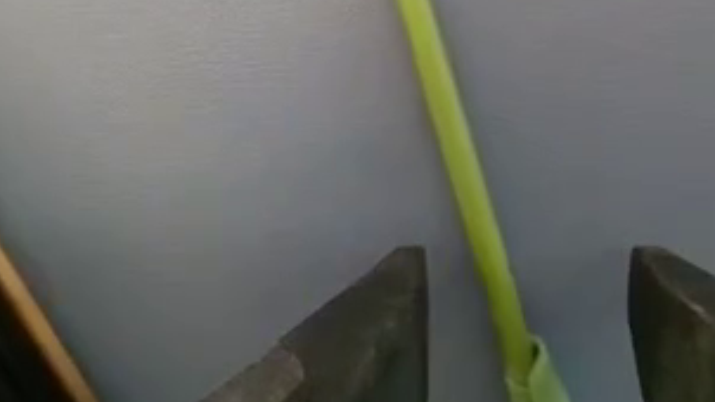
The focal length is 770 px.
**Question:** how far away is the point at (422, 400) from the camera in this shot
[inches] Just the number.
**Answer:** 3.8

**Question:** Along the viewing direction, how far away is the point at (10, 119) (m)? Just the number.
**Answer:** 0.124

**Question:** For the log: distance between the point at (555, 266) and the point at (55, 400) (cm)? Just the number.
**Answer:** 8.4

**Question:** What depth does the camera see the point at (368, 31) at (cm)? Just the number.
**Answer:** 10.7

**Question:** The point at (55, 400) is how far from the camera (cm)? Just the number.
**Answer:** 13.5

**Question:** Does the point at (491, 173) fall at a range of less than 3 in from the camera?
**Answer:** No.

